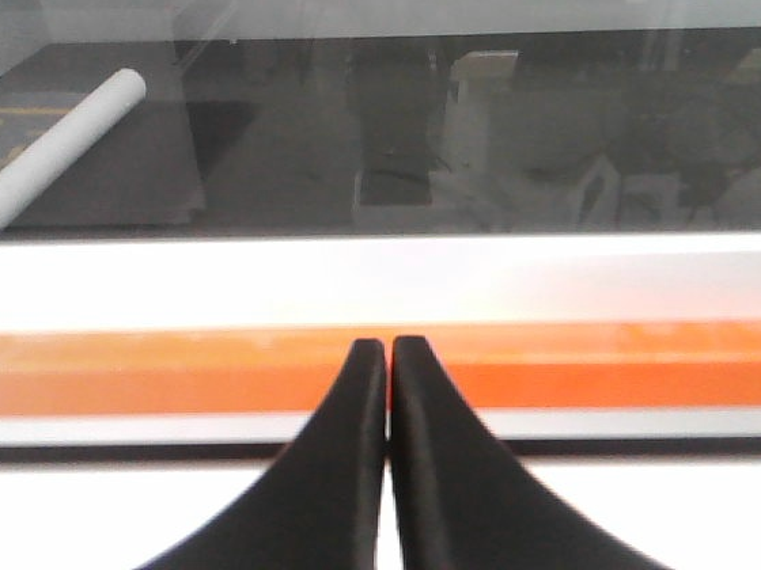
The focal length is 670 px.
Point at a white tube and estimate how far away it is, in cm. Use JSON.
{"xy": [0, 200], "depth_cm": 51.0}
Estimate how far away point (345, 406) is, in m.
0.090
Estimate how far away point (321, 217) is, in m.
0.519
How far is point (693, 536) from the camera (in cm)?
26.1
